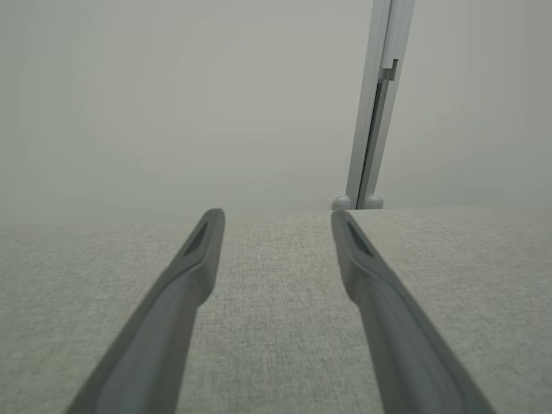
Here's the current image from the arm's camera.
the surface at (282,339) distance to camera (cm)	14.2
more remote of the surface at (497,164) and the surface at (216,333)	surface at (497,164)
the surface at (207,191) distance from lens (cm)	55.4
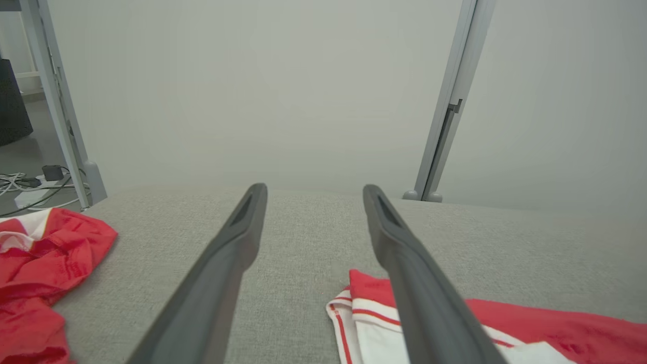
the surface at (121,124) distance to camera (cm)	68.5
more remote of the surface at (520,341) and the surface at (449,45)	surface at (449,45)
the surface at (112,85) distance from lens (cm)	63.8
